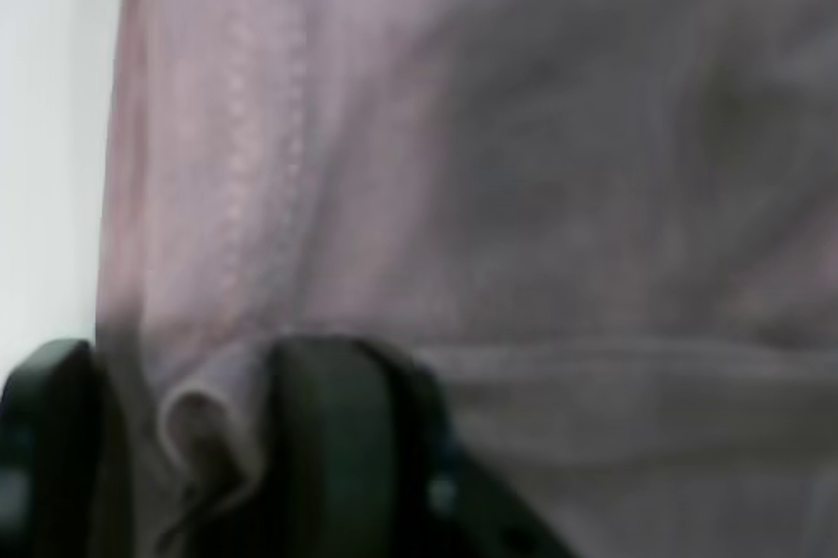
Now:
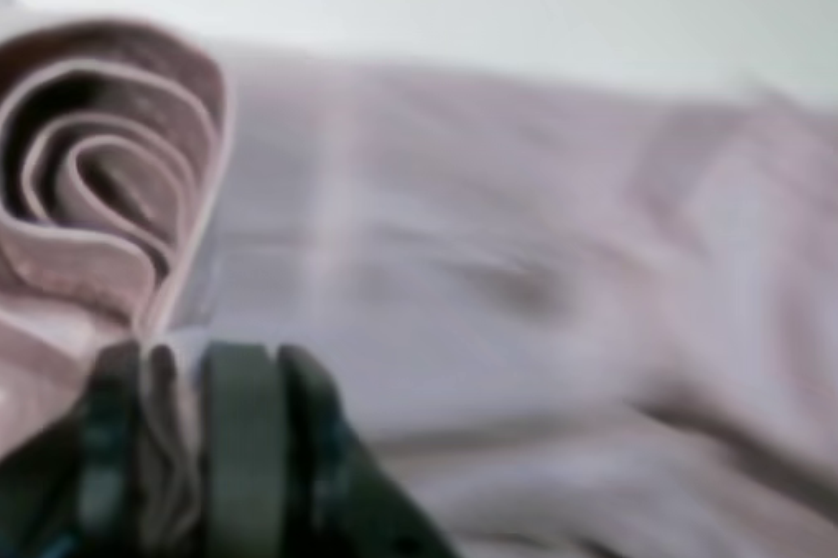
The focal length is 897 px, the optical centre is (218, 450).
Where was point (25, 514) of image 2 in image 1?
on the gripper
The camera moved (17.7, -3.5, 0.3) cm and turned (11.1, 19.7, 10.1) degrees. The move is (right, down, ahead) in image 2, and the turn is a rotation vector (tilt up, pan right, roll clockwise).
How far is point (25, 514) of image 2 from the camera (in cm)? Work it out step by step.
Match in image 1: it moves with the camera, so can't triangulate
Depth by eye: about 8.8 cm
